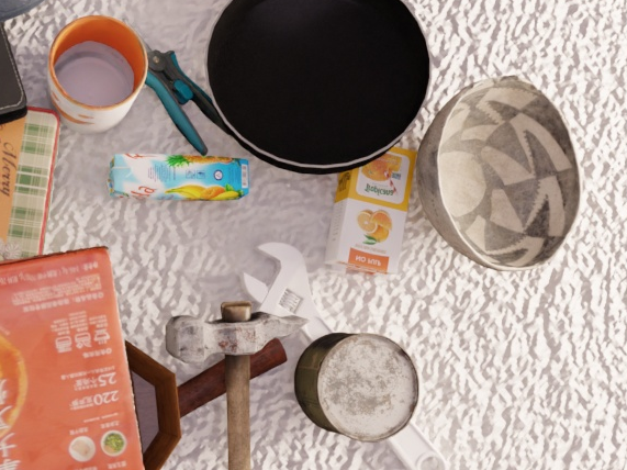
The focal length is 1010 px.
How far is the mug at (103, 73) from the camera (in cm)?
88.1
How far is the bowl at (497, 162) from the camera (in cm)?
93.3
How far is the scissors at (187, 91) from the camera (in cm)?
93.5
